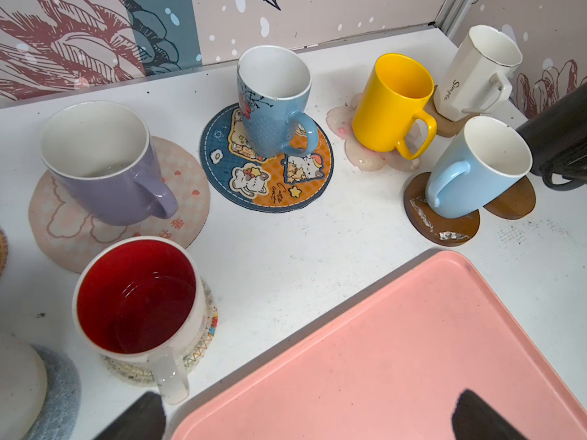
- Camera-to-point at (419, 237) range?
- About 39.5 cm from the camera.
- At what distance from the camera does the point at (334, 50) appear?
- Close to 56.1 cm.
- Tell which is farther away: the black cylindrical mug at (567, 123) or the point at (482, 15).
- the point at (482, 15)
